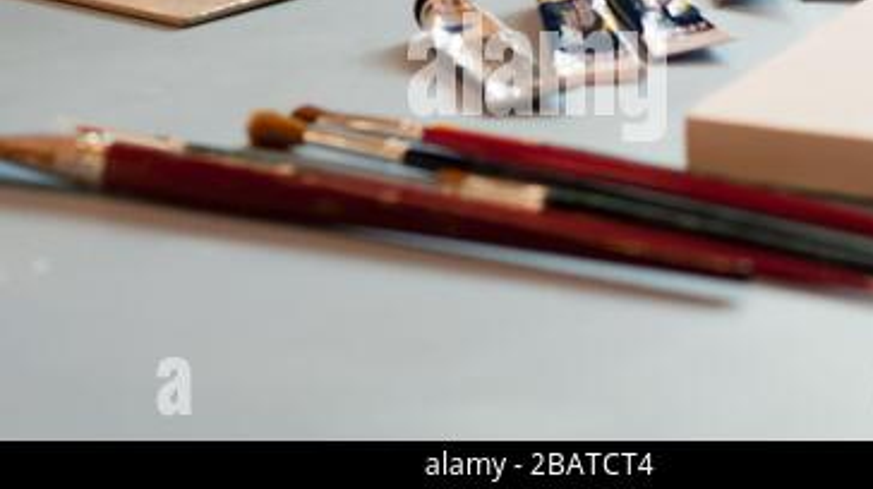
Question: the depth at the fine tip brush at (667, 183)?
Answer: 82.5 cm

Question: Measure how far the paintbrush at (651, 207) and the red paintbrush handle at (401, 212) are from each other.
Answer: 6.7 cm

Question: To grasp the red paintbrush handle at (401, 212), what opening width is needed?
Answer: 1.2 cm

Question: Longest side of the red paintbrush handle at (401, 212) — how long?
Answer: 17.3 cm

